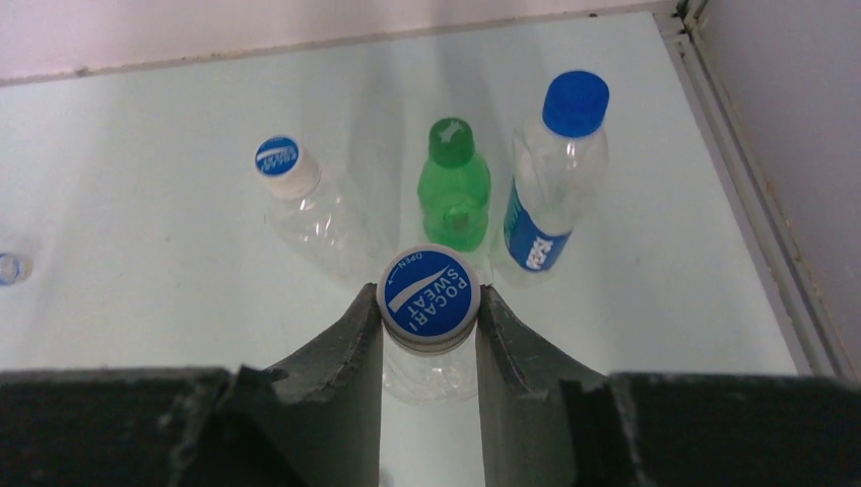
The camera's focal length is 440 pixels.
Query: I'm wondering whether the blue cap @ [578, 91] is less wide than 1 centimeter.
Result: no
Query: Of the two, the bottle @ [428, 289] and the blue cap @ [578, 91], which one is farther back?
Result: blue cap
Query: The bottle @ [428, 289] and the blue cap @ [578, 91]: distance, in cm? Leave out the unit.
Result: 14.2
